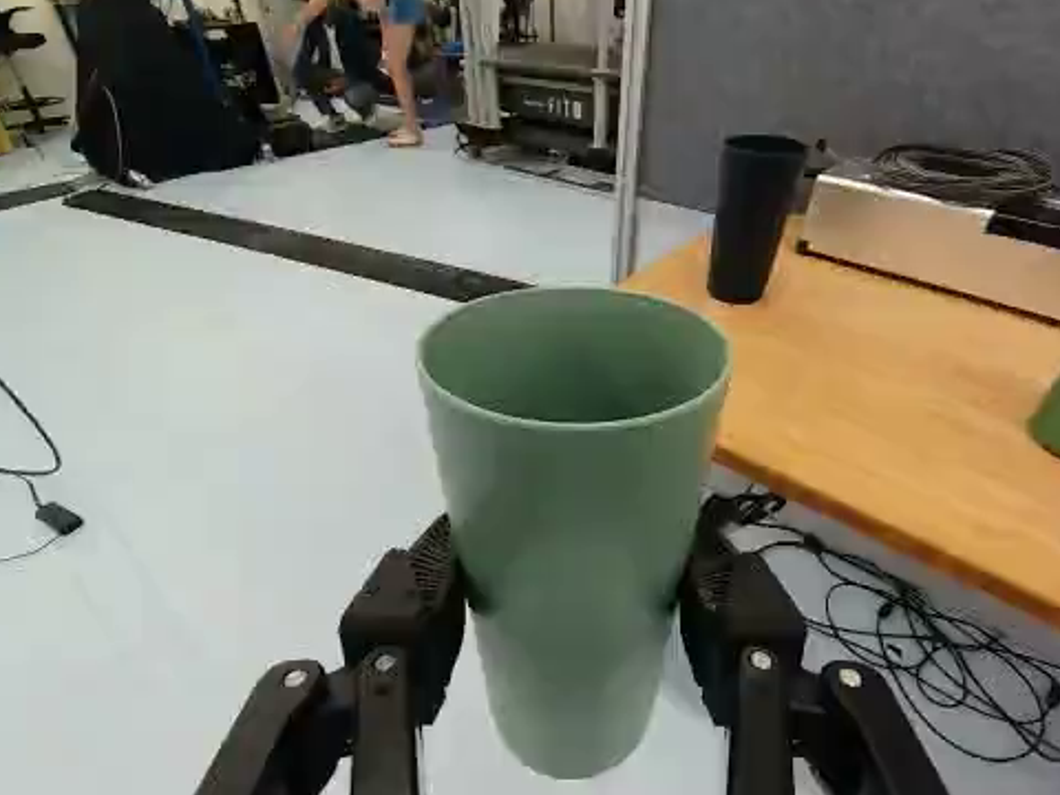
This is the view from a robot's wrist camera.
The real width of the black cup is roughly 73 millimetres.
